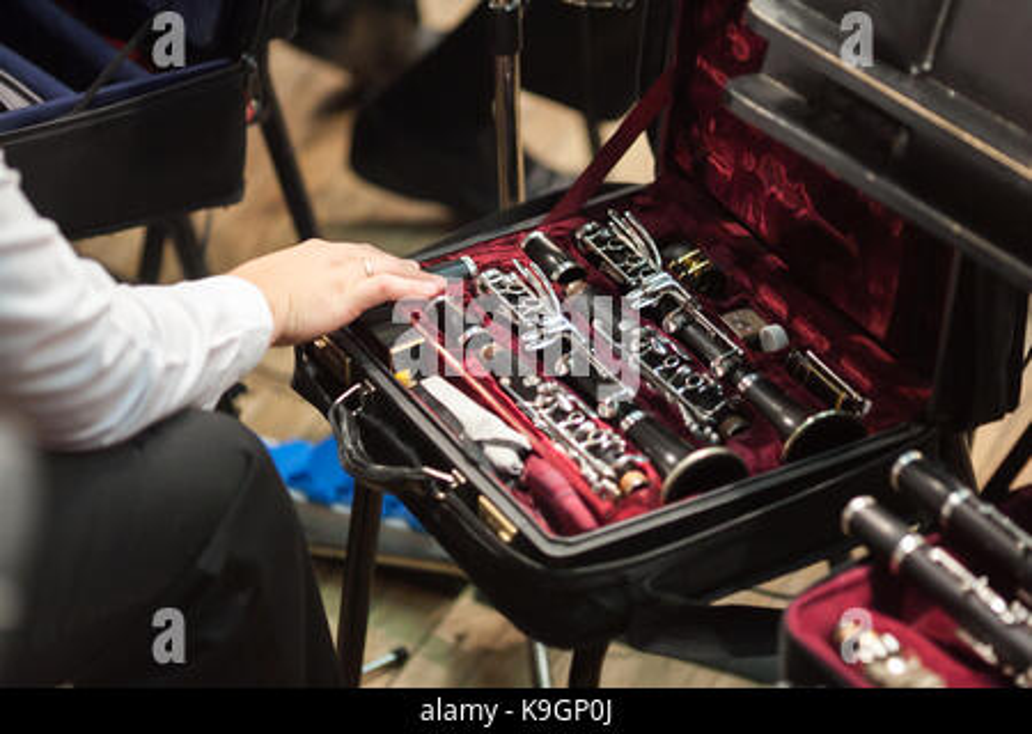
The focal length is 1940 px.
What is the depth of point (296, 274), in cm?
148.0
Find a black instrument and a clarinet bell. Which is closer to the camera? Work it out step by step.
Black instrument: pixel (707, 336), depth ≈ 158.7 cm
Clarinet bell: pixel (684, 462), depth ≈ 142.1 cm
Comparison: 142.1 < 158.7
Answer: clarinet bell
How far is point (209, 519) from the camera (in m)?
1.357
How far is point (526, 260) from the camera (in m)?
1.654
